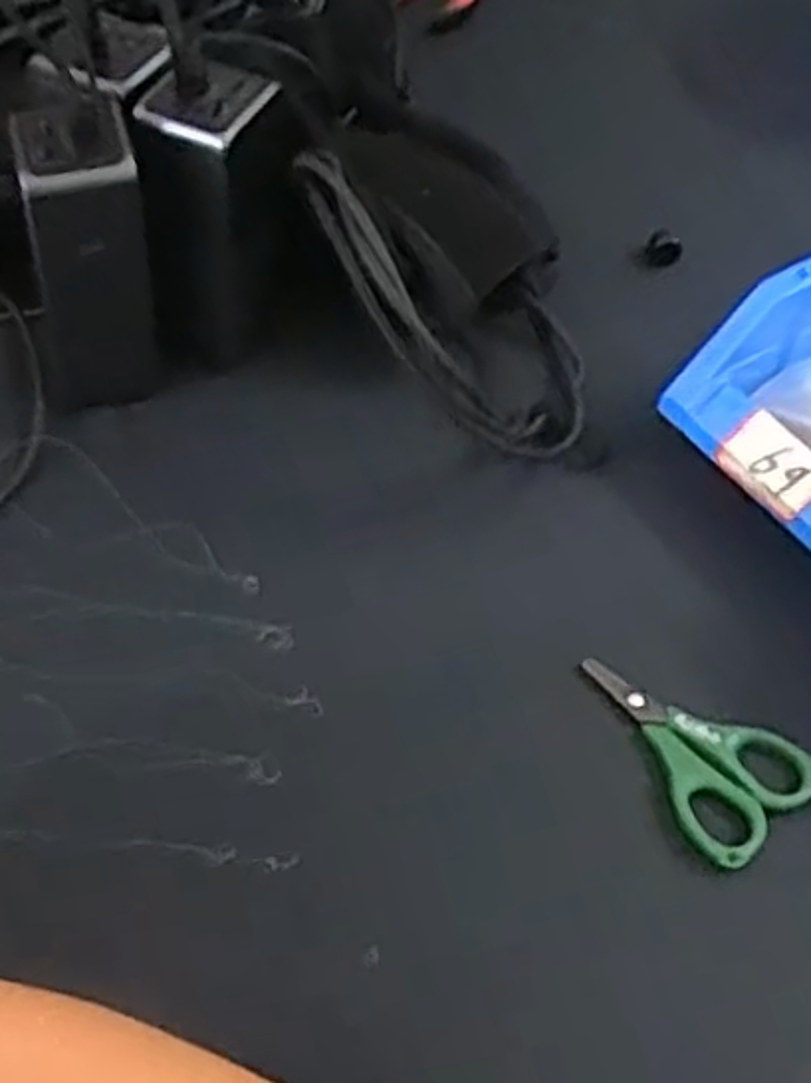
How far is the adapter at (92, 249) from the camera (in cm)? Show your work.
Edge pixels: (63, 92), (113, 405)
True size: about 14.3 cm
Apparent size = sqrt((113 - 63)^2 + (405 - 92)^2) = 317 px
Focal length: about 1210 px
Depth = focal length * true size / apparent size = 1210 * 14.3 / 317 = 54.6 cm
